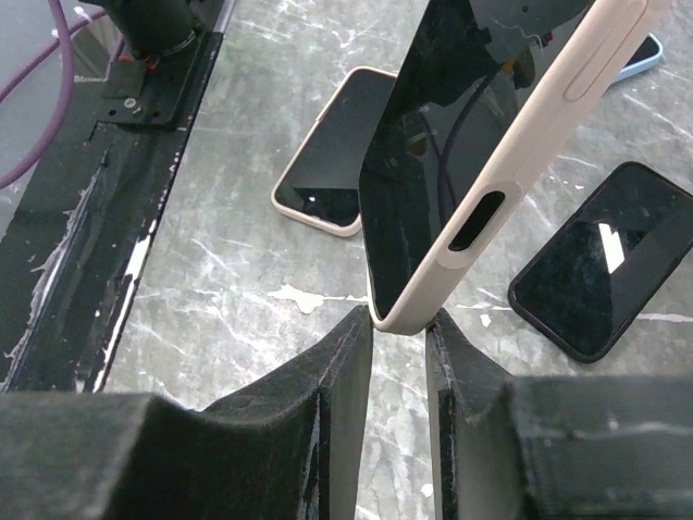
**Question:** How far in the gripper's pointing direction does the phone seen at [583, 288] lie beyond the fingertips (centimetres)? Round it.
**Answer:** Roughly 11 cm.

**Question:** Lateral offset, tool tip to the phone seen at [583, 288] (centimetres)? Round it.
**Answer:** Right 12 cm.

